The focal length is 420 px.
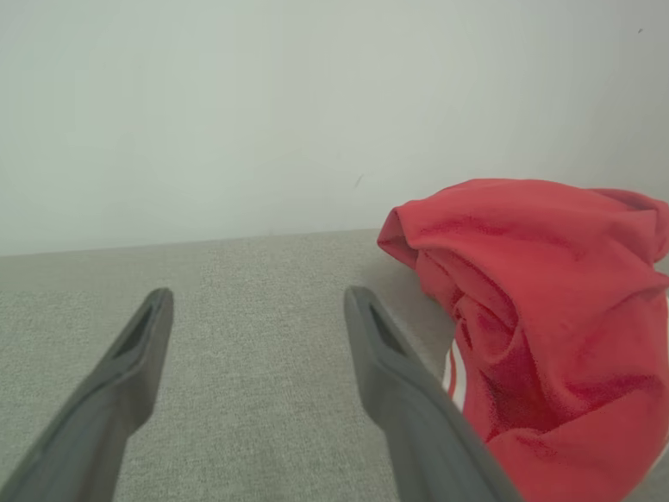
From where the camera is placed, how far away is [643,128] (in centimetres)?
72.6

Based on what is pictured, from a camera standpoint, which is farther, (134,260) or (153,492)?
(134,260)

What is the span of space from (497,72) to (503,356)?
19.60 inches

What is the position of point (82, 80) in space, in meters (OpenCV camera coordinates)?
(-0.276, -0.191, 0.432)

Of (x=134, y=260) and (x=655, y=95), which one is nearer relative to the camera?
(x=134, y=260)

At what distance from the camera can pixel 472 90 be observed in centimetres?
60.3

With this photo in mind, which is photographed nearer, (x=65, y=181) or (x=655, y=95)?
(x=65, y=181)

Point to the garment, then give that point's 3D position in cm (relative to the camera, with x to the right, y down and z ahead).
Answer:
(556, 331), at (10.0, 3.7, 20.5)

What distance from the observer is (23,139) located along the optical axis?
1.412 ft

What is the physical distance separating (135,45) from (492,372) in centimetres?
46.5

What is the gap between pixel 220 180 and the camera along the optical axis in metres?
0.533

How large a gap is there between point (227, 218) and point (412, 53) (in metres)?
0.307

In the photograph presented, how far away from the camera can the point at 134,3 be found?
423 millimetres

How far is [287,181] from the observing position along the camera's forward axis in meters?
0.565

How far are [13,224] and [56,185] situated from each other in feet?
0.259

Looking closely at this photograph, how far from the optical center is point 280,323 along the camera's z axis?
274mm

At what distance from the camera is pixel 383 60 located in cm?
54.4

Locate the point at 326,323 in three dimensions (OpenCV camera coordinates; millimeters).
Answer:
(-5, 48, 280)
